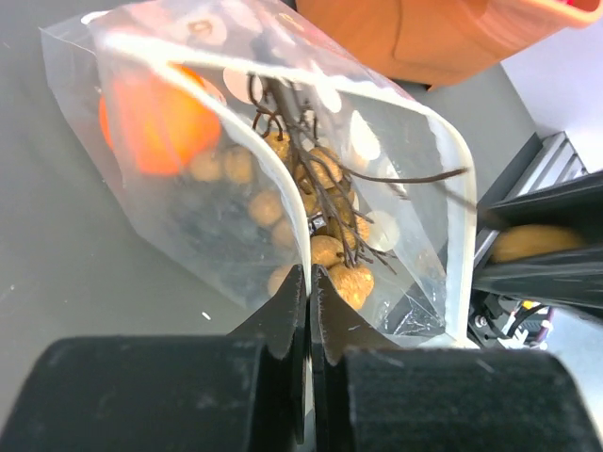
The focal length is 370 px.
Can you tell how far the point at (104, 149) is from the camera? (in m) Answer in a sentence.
The camera is separated from the point at (104, 149) by 0.265 metres.

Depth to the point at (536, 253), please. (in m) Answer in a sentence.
In camera coordinates, the point at (536, 253) has a depth of 0.127 metres.

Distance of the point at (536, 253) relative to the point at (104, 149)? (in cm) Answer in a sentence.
A straight line from the point at (104, 149) to the point at (536, 253) would be 27.3 centimetres long.

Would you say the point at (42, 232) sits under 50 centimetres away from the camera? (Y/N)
Y

